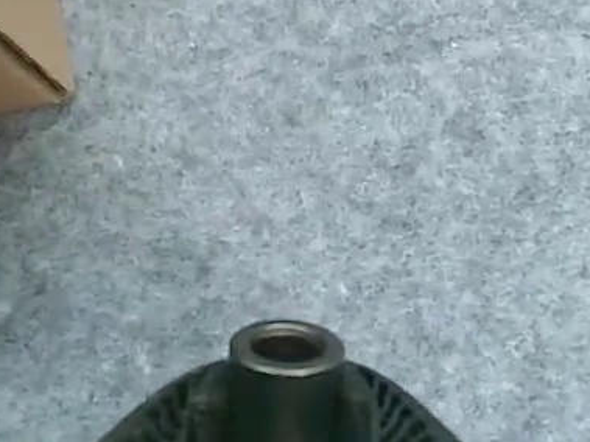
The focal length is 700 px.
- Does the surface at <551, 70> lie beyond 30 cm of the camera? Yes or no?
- No.
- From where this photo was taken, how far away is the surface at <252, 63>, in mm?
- 168 mm.
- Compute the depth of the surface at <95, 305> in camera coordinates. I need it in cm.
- 16.4 cm.
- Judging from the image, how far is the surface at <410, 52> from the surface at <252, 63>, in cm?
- 3.7 cm.
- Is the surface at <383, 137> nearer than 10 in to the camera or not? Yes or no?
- Yes.
